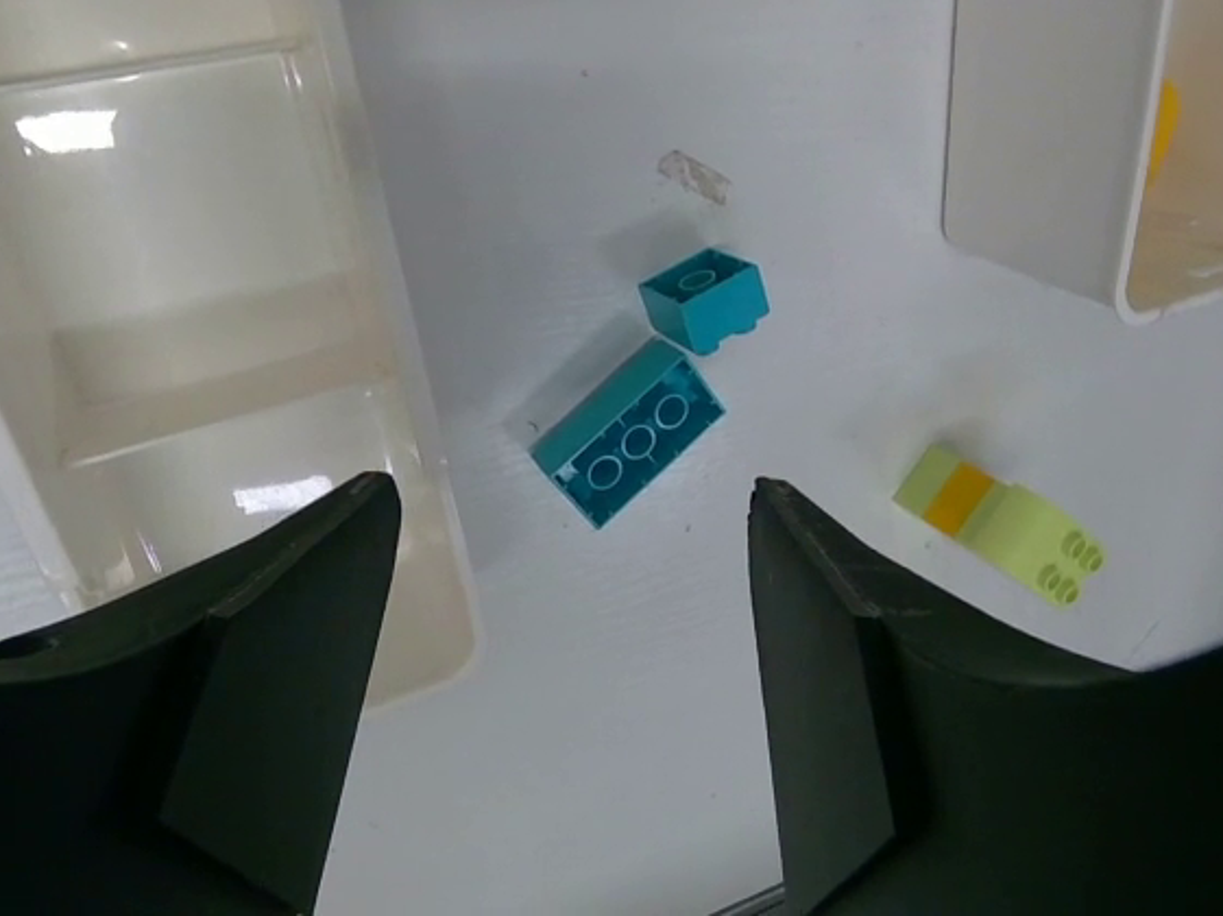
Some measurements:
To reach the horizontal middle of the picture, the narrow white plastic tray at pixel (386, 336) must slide right.
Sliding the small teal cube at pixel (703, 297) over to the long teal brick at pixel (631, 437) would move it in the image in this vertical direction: down.
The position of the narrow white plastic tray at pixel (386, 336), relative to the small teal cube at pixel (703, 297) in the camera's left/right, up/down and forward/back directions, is 88 mm to the left, 18 mm down and 66 mm back.
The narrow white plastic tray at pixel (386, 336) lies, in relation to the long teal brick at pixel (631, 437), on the left side of it in the image.
